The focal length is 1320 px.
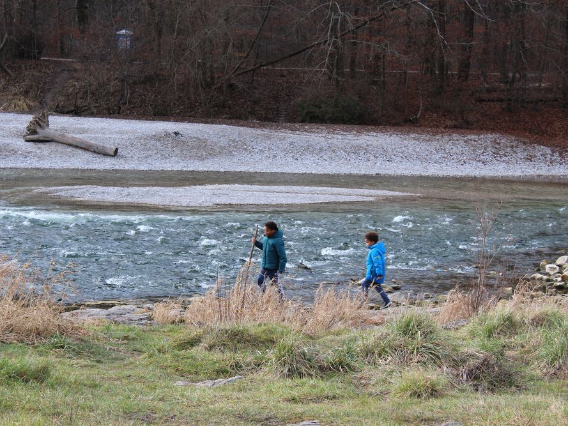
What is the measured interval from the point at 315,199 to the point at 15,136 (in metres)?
21.0

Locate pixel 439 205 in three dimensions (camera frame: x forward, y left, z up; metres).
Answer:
(41.92, -4.94, 0.22)

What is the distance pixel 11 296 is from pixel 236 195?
26296mm

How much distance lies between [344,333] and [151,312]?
4120 mm

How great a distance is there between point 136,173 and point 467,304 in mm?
33075

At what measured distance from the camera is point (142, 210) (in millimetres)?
36198

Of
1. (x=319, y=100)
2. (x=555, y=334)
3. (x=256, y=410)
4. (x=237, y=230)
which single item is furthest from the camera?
(x=319, y=100)

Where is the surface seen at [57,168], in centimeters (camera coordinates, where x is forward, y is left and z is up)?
(5143, 879, 171)

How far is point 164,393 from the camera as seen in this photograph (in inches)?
452

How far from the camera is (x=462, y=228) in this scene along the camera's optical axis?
35831mm

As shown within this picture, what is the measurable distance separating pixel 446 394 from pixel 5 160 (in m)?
42.4

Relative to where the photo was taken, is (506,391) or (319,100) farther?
(319,100)

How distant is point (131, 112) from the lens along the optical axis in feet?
260

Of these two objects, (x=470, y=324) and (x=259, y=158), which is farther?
(x=259, y=158)

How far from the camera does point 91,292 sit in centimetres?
2284

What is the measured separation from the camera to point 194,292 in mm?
23426

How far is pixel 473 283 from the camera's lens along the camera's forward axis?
21414 millimetres

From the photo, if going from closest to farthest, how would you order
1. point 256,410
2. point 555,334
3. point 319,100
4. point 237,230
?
point 256,410 < point 555,334 < point 237,230 < point 319,100

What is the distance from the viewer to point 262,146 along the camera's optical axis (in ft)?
201

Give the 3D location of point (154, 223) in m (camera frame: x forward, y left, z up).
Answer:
(33.07, 3.24, -0.26)

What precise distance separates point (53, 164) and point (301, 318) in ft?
119

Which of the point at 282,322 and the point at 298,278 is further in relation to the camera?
the point at 298,278

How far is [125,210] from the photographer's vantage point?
3598 cm
